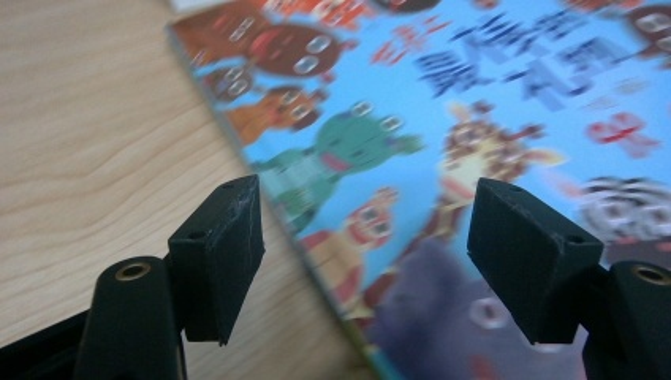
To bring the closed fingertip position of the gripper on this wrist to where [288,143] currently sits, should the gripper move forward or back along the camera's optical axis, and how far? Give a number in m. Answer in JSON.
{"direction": "forward", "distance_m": 0.028}

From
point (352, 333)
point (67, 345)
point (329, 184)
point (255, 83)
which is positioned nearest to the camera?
point (67, 345)

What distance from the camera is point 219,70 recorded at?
0.16 metres

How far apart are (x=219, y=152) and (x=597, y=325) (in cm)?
13.8

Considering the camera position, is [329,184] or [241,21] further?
[241,21]

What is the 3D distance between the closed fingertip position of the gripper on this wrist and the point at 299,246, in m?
0.03

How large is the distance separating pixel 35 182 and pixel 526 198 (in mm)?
178

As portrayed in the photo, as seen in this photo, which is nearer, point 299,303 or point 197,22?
point 299,303

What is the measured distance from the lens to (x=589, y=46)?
173 millimetres

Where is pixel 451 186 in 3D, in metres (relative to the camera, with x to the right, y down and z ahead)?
(0.044, -0.002, 0.131)

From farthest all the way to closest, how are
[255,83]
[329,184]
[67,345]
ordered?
[255,83] → [329,184] → [67,345]

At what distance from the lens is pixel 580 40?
0.576 ft

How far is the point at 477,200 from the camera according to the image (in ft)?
0.31

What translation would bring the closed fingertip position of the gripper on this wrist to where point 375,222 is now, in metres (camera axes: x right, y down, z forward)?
(0.005, 0.004, 0.010)

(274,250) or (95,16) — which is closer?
(274,250)

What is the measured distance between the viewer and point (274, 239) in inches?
4.98

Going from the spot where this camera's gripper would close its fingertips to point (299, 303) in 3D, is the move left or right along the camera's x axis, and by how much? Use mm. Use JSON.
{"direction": "left", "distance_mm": 22}

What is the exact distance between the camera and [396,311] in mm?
110

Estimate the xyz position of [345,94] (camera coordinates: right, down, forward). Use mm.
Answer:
(5, -43, 155)

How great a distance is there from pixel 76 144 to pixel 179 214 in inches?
2.50

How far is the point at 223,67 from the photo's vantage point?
0.17 meters

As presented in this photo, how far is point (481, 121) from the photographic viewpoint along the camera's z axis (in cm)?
14.8

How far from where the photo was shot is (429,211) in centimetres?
12.6

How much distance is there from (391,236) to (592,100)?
0.12 metres

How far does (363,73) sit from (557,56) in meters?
0.10

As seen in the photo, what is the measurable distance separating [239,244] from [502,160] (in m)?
0.11

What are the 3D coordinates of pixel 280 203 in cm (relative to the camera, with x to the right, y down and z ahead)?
(-2.0, 0.5, 12.9)
